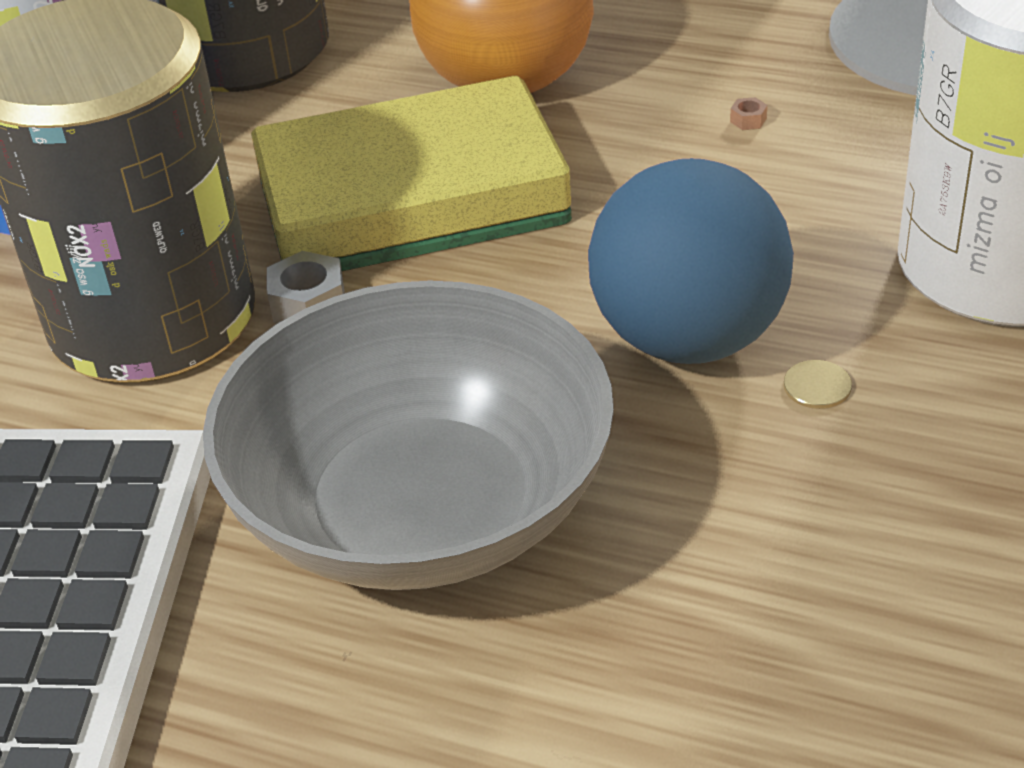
The picture puts the point at [408, 47] at a depth of 28 in.
Looking through the camera, the coin @ [817, 384] is about 20 in away.
Between the nut @ [748, 113] and the point at [200, 279], the lens is nearest to the point at [200, 279].
